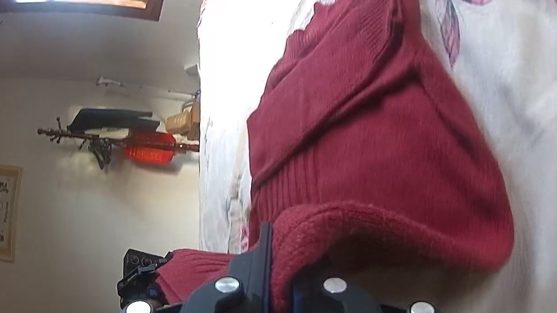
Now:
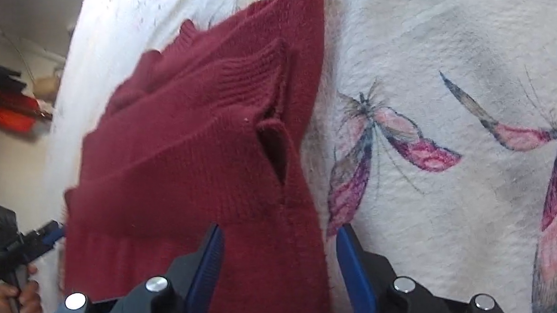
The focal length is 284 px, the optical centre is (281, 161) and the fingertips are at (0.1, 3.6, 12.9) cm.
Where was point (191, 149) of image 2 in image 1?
[354, 62]
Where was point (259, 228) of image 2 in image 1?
[412, 82]
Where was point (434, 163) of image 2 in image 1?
out of view
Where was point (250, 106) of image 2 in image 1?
[386, 18]
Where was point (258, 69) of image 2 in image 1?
out of view
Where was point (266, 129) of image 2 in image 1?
[399, 23]
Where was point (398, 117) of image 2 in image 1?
out of view
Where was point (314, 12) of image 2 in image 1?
out of view
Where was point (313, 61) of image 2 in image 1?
out of view
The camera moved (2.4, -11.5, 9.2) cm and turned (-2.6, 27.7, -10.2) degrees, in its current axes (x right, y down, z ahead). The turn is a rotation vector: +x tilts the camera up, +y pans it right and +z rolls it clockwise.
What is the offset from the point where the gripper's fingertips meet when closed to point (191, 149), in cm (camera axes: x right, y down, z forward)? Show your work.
In image 1: (354, 62)
Lens distortion: too large to triangulate
Depth by eye ≈ 18.9 cm
Right of the camera ≈ -6.2 cm
Down from the camera ≈ -0.8 cm
Offset = (right, down, depth) - fingertips = (-6.2, -0.8, 18.9) - (0.1, 3.6, 12.9) = (-6.3, -4.4, 6.0) cm
Is that point where the fingertips would close? no
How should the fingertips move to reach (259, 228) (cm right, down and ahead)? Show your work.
In image 1: (412, 82)
Lens distortion: too large to triangulate
Depth by eye ≈ 15.3 cm
Right of the camera = (x - centre x) · depth / focal length = (259 - 281) · 15.3 / 284 = -1.2 cm
Down from the camera = (y - centre y) · depth / focal length = (228 - 161) · 15.3 / 284 = 3.6 cm
Offset = (right, down, depth) - fingertips = (-1.2, 3.6, 15.3) - (0.1, 3.6, 12.9) = (-1.3, 0.0, 2.4) cm
Is that point where the fingertips would close? no
